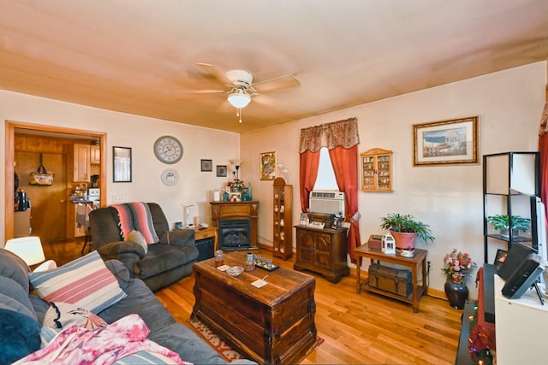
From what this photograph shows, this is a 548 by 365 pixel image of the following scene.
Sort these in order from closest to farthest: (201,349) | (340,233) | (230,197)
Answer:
(201,349) → (340,233) → (230,197)

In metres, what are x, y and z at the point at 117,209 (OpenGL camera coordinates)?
(-2.16, -0.38, -3.15)

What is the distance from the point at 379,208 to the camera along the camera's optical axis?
3.07 metres

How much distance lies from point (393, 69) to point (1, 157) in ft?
14.5

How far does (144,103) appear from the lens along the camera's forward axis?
3096mm

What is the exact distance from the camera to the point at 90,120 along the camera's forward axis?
323 centimetres

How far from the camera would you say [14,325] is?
842mm

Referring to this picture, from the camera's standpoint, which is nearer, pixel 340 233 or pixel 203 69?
pixel 203 69

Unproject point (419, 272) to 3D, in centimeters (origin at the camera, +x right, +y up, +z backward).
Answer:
(175, -108, -273)

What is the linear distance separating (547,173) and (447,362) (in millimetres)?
1761

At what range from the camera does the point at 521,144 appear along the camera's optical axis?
2166 mm

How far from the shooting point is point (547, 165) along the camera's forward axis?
75.5 inches

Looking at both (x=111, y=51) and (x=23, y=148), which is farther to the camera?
(x=23, y=148)

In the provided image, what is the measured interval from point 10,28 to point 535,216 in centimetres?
403

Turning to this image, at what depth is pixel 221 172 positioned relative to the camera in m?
4.80

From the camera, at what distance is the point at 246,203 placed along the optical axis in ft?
14.4

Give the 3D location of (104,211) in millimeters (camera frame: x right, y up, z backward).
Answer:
(-2271, -391, -3057)

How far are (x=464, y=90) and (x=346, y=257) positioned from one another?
2449mm

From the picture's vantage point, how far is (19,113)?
2746 mm

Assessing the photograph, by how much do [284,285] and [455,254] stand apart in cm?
199

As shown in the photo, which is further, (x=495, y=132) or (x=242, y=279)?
(x=495, y=132)

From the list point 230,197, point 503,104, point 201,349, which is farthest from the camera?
point 230,197

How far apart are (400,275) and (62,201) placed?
272 inches
